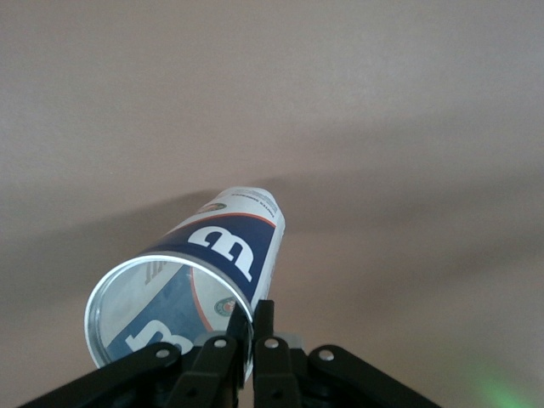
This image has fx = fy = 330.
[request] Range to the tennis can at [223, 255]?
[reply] 0.155 m, roughly.
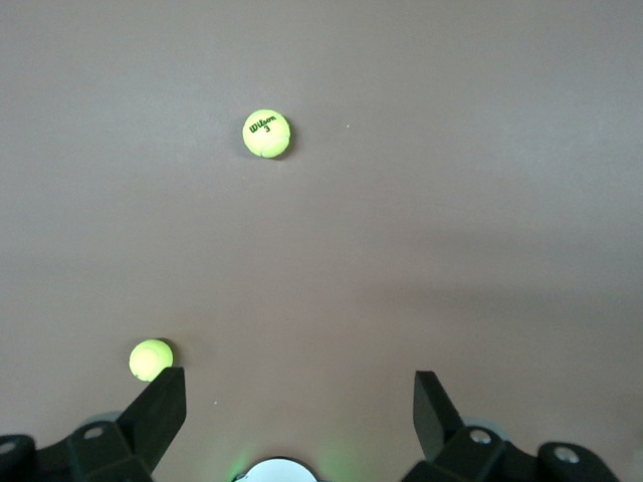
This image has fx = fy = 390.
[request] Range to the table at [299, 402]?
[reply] 0.691 m, roughly.
